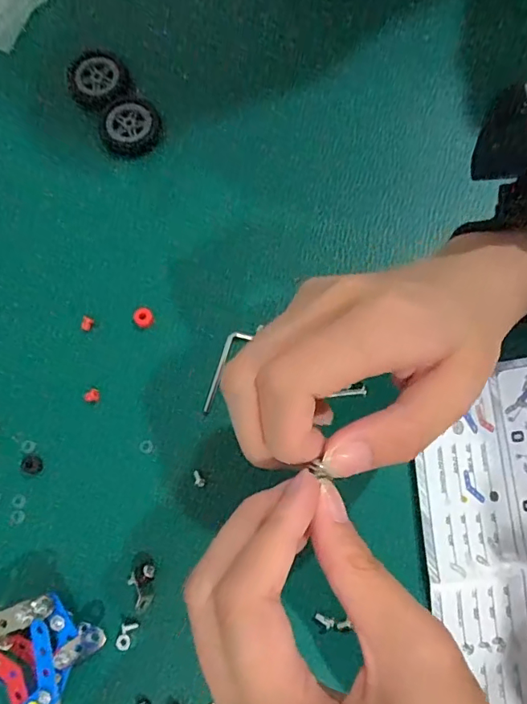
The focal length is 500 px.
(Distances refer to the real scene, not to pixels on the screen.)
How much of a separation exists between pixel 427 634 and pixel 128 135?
1.057 feet

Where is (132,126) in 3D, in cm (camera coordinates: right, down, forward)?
(-8.0, -13.1, 34.0)

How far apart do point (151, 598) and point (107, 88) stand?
30.8 cm

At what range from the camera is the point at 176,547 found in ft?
0.812

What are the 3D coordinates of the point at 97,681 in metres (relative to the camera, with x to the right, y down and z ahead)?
(-0.083, 0.164, 0.222)

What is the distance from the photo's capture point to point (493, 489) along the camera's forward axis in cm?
24.7

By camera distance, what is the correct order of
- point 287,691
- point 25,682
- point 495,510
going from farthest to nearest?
point 495,510, point 25,682, point 287,691

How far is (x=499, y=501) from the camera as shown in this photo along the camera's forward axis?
0.245 metres

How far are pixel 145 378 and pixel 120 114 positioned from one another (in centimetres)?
16.0

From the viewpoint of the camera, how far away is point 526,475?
249mm

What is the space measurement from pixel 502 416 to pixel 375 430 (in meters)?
0.147

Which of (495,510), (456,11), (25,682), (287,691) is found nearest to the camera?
(287,691)

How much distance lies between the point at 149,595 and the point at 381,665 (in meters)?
0.151

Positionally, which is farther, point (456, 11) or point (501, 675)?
point (456, 11)

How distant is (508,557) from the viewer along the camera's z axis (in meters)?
0.232

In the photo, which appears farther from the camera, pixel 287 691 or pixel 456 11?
pixel 456 11

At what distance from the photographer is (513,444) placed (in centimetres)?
25.7

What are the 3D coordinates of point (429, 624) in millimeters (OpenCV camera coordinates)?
(47, 78, 127)

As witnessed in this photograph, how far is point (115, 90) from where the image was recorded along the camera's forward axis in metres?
0.348

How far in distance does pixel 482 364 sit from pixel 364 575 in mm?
90

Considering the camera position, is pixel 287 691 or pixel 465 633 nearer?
pixel 287 691

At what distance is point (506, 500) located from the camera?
245 mm

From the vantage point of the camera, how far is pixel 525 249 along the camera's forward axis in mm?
218
